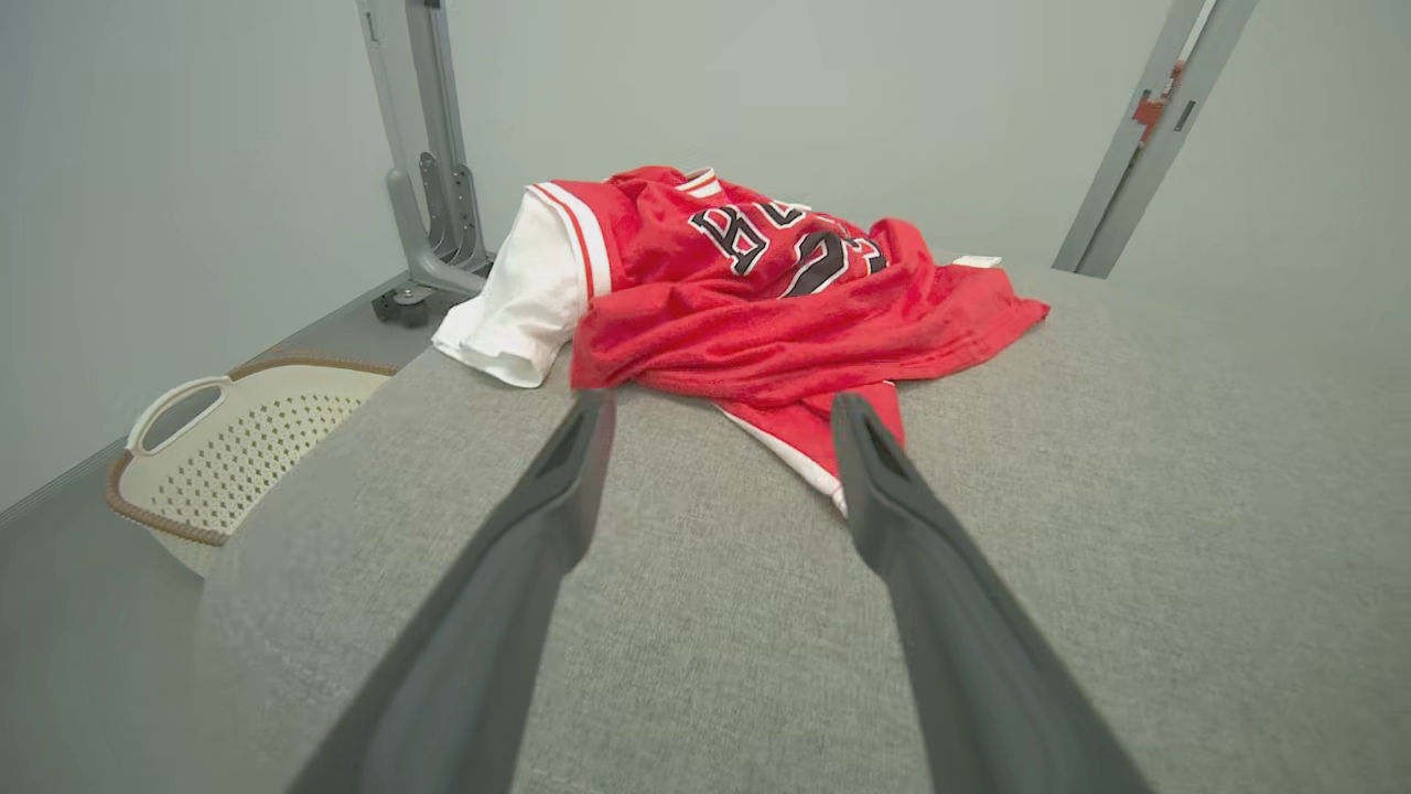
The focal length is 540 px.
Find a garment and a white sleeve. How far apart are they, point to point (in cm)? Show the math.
Garment: pixel (756, 307), depth ≈ 28.8 cm
White sleeve: pixel (507, 329), depth ≈ 28.8 cm
Difference in the image plane ≈ 13.4 cm
Depth difference = 28.8 − 28.8 = 0.0 cm
Straight-line distance = √(difference in the image plane² + depth difference²) = √(13.4² + 0.0²) = 13.4 cm
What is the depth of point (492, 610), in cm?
6.5
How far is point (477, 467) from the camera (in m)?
0.244
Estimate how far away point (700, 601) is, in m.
0.204
